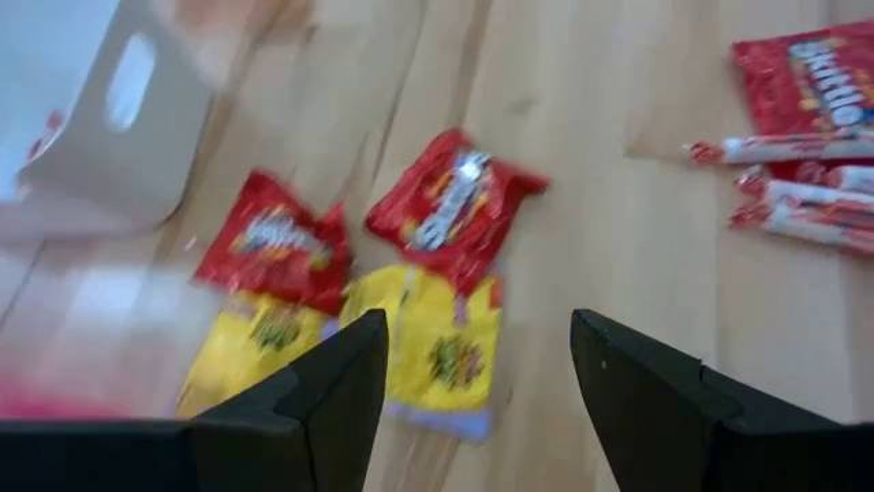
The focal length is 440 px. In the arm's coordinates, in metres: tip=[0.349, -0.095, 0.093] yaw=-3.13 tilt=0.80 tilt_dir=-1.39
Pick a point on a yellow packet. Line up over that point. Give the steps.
Yellow packet: at (434, 354)
Going straight down, the gripper lands at: (503, 384)
Gap right in the image ~ -0.029 m
Gap up in the image ~ 0.013 m
Image right, in the arm's axes = (cos(yaw), sin(yaw)) = (cos(-3.13), sin(-3.13)) = (-1.000, -0.012)
Image up, in the arm's axes = (-sin(yaw), cos(yaw)) = (0.012, -1.000)
Move = gap right * image right + gap up * image up = -0.029 * (-1.000, -0.012) + 0.013 * (0.012, -1.000) = (0.029, -0.013) m
New position = tip + move = (0.349, -0.095) + (0.029, -0.013) = (0.378, -0.108) m
Length of the move = sqrt(0.029**2 + (-0.013)**2) = 0.032 m
Lined up before moving (within 0.02 m)? 0.032 >= 0.02, so no
